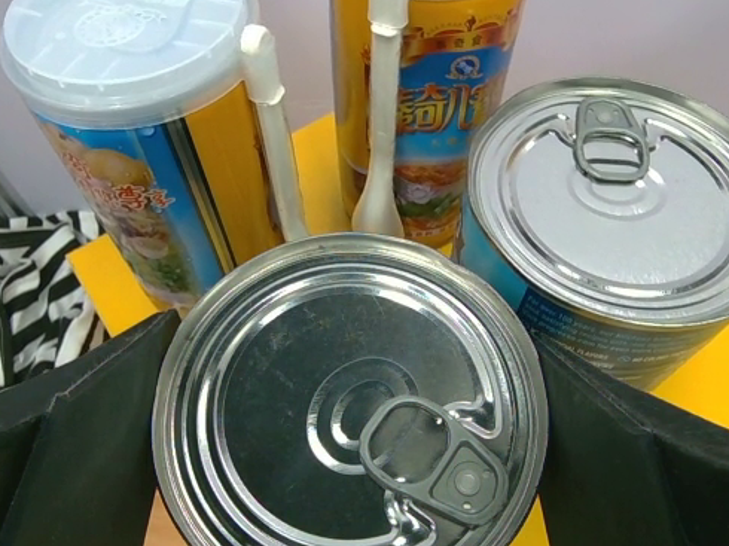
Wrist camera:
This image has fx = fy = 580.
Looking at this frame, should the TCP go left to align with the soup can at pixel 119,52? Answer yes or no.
Yes
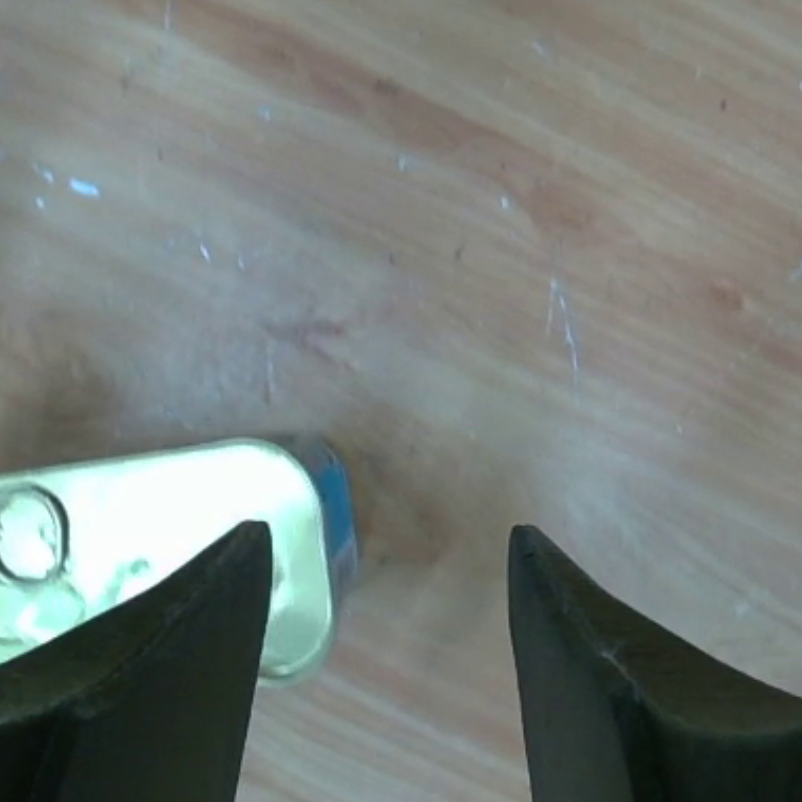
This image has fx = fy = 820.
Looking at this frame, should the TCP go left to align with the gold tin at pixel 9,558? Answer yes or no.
Yes
